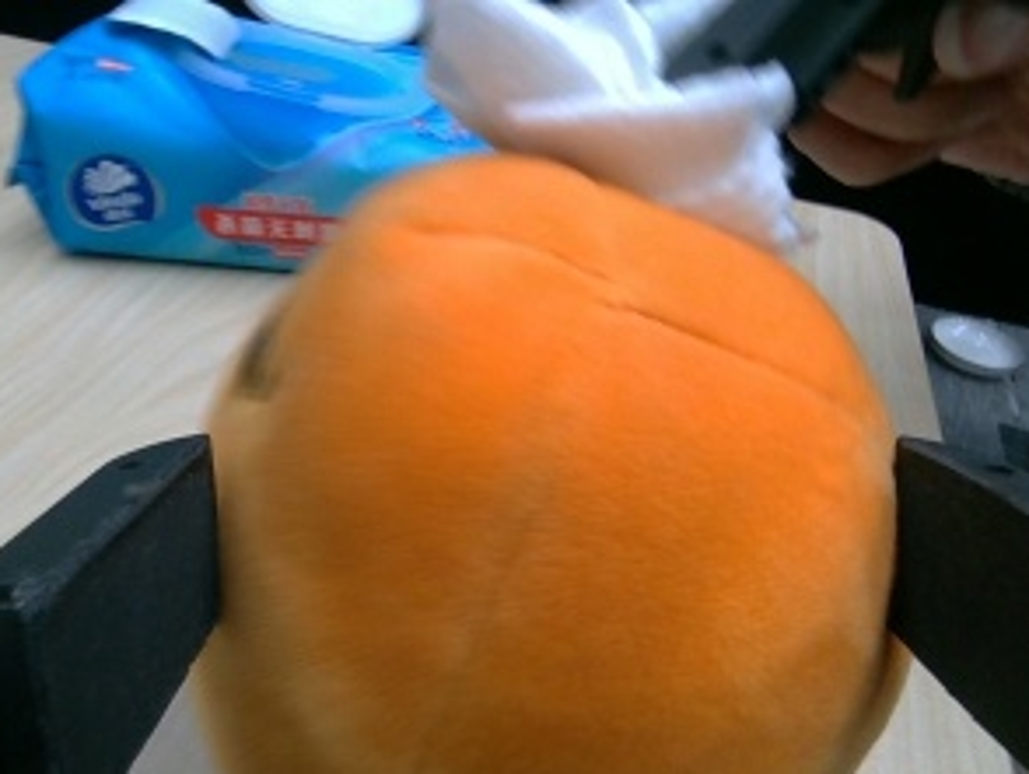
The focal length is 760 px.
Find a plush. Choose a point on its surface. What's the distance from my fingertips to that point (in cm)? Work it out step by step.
Where the fingertips would meet: at (544, 471), depth ≈ 11.4 cm
Plush: at (547, 425), depth ≈ 8.6 cm
Forward = object depth - fingertip depth = 8.6 - 11.4 = -2.8 cm
Right of the fingertips ≈ -0.2 cm
Down from the fingertips ≈ -0.7 cm
Total distance = sqrt(forward^2 + right^2 + down^2) = sqrt((-2.8)^2 + (-0.2)^2 + (-0.7)^2) = 2.9 cm
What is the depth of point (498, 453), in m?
0.086
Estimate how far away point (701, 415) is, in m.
0.086
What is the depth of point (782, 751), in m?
0.078
